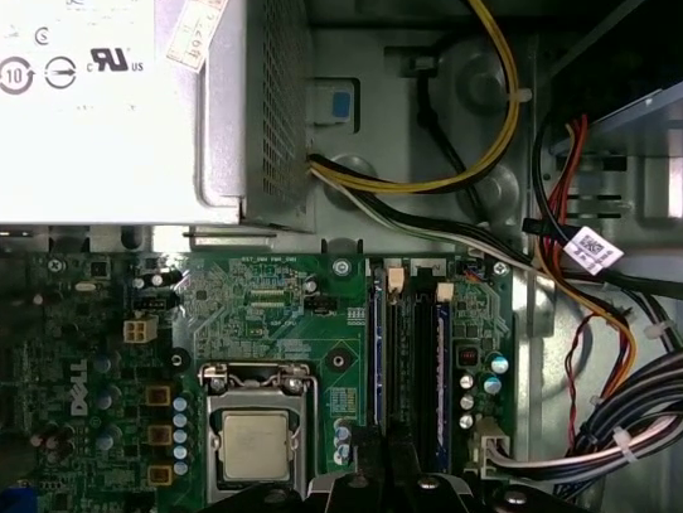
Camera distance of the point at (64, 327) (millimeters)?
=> about 234 millimeters
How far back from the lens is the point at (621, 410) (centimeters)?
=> about 17 centimeters
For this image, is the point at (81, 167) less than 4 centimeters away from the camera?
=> no
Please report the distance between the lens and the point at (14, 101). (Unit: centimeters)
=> about 9 centimeters
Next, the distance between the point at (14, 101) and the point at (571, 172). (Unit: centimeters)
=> about 18 centimeters
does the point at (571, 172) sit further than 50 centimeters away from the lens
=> no
